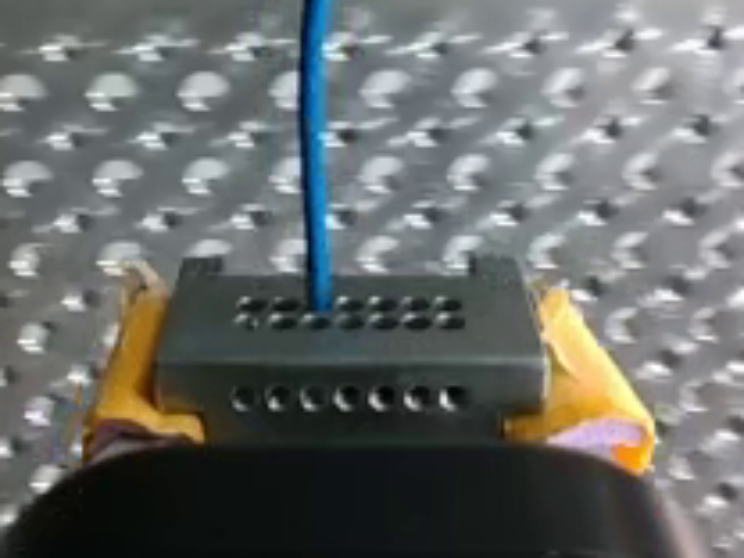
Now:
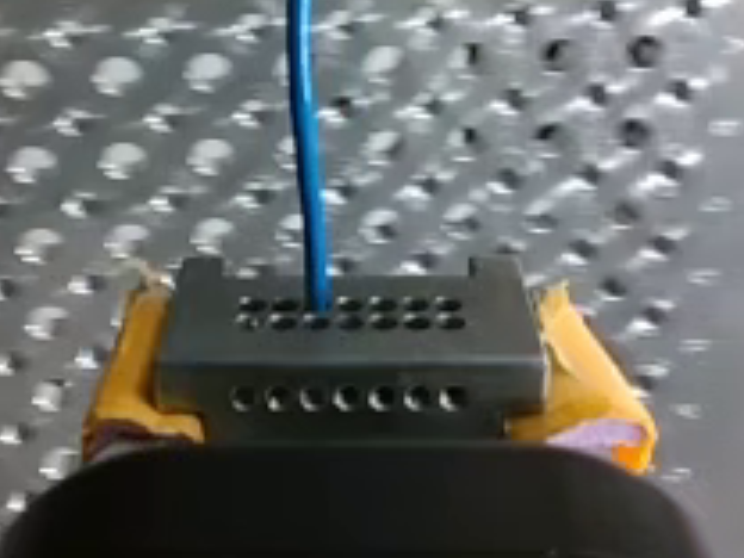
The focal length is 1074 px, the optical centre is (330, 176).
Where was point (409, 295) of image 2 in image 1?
on the gripper
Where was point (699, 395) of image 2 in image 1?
out of view
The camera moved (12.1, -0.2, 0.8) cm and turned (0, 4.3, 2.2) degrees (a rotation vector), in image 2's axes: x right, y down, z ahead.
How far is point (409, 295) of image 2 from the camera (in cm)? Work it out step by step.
Match in image 1: it moves with the camera, so can't triangulate
Depth by eye ~ 12.1 cm
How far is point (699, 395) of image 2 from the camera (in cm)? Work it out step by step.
Match in image 1: out of view, so can't triangulate
Depth by eye ~ 28.7 cm
